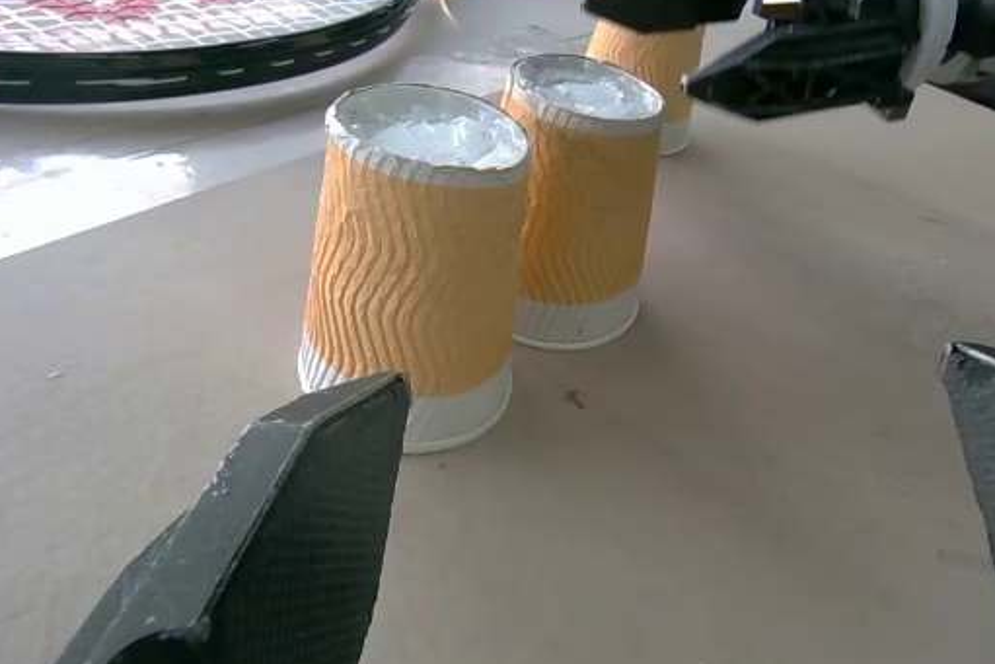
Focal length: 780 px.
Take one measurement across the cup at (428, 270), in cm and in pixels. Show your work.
Actual span ≈ 5.7 cm
Opposite edges: (312, 257), (517, 281)
Span in the image = √((517 - 312)² + (281 - 257)²) = 206 px
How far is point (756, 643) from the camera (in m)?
0.196
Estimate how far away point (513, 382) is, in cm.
25.3
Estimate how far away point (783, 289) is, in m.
0.342
